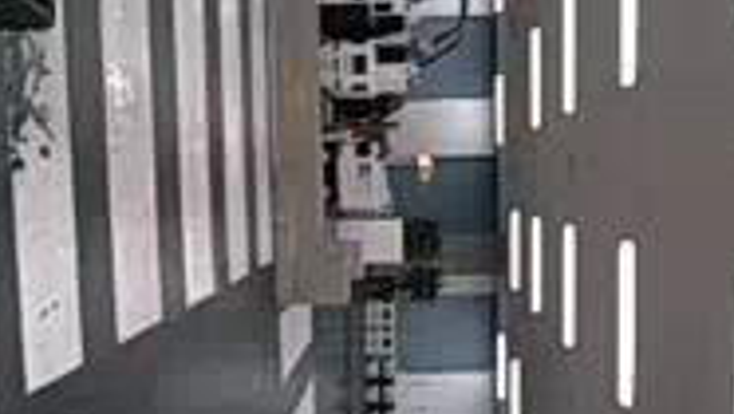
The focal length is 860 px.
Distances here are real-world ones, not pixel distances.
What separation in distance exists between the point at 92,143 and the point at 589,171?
18.025ft

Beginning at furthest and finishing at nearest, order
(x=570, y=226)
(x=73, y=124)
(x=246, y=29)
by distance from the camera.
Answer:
(x=570, y=226) > (x=246, y=29) > (x=73, y=124)

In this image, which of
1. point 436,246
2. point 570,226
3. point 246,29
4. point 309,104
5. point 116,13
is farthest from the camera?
point 436,246

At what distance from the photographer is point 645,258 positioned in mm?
5882

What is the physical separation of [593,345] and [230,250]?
12.174 ft

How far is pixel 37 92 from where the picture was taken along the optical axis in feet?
8.23

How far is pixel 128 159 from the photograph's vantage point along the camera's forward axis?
10.723ft

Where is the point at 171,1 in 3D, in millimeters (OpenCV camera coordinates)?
(-872, -910, 3924)

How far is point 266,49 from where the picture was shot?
6.34 meters

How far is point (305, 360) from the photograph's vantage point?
7944 millimetres

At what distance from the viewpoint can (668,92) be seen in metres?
5.38

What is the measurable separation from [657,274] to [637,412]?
3.736ft

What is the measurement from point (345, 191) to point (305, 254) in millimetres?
2708

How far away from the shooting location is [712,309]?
455.1 centimetres

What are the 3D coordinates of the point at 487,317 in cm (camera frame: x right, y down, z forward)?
(184.3, 170.8, 1303.9)

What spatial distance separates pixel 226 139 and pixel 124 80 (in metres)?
1.75

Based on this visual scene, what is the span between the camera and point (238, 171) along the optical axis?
17.187 ft

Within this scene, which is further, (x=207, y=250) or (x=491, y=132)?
(x=491, y=132)

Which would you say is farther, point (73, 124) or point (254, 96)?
point (254, 96)

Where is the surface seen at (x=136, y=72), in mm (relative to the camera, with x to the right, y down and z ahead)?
(-903, -520, 3417)

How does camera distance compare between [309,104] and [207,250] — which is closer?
[207,250]

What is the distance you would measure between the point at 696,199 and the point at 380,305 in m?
8.50

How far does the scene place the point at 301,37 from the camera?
7553mm
